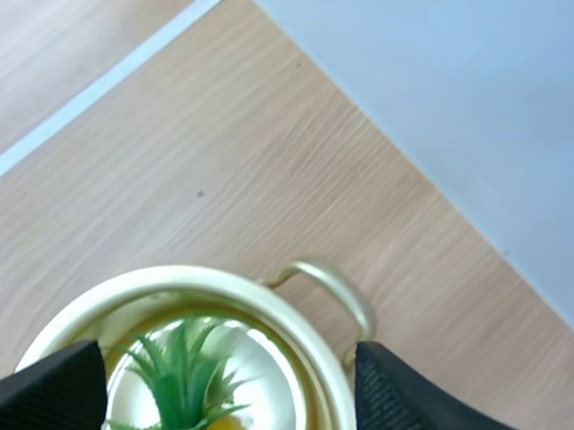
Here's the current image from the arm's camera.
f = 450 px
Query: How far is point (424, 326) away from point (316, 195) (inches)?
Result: 4.1
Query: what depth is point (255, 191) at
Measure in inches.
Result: 11.6
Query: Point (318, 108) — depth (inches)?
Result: 12.1
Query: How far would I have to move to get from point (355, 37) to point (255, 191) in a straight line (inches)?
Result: 4.5
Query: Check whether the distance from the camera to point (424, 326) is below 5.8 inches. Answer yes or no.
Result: No.
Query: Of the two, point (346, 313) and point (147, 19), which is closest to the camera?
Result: point (346, 313)
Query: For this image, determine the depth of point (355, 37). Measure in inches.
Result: 11.4
